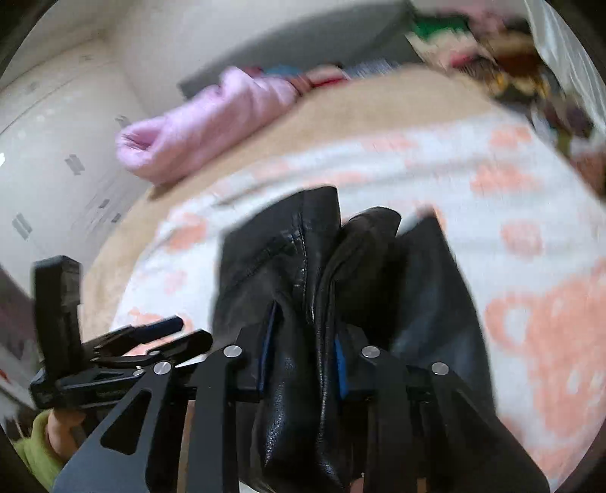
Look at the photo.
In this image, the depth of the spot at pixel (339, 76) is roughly 1.2 meters.
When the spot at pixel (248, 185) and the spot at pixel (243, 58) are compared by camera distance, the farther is the spot at pixel (243, 58).
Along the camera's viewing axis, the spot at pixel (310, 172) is 0.5 meters out.
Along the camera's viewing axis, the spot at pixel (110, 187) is 1.7 meters out.
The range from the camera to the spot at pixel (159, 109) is 2.0 meters.
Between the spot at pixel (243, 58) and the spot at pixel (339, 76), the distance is 0.9 meters.
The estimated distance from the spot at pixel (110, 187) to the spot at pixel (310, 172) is 2.4 meters.
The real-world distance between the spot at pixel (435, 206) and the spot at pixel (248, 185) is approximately 0.4 meters.
